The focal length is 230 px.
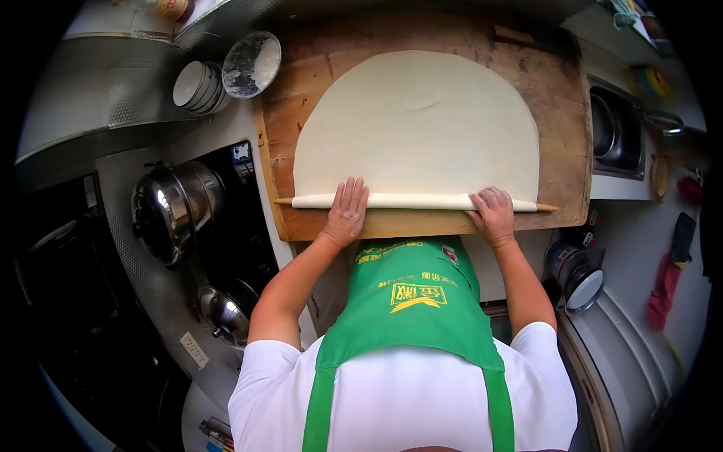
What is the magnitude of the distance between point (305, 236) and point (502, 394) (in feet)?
2.011

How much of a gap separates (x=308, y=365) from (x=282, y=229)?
1.585ft

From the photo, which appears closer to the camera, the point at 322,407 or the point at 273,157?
the point at 322,407

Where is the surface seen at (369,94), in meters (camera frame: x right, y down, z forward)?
(0.010, -0.306, 0.491)

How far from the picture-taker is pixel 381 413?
15.9 centimetres

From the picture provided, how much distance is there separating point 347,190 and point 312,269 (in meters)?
0.193

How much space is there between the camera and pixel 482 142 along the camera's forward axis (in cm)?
47.8

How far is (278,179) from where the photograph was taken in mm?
609

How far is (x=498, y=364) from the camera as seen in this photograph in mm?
205

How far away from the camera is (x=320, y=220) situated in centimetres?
62.0

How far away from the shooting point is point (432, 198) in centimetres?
54.3

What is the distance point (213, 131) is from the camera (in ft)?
2.083

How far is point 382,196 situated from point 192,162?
0.736 meters

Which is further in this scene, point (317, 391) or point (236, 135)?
point (236, 135)

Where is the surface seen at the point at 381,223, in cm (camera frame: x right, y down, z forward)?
(4.1, 0.0, 59.0)

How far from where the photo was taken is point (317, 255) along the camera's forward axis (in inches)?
19.87

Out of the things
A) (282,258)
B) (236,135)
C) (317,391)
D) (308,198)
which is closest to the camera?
(317,391)

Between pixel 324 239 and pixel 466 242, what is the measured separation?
1377 mm

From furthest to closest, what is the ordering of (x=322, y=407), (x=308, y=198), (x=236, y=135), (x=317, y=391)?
(x=236, y=135), (x=308, y=198), (x=317, y=391), (x=322, y=407)

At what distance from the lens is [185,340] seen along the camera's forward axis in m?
0.701

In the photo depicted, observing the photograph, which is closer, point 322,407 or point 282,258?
point 322,407

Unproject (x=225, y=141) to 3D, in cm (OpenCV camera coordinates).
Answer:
(-47.5, -28.1, 65.3)

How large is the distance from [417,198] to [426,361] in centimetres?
40.1
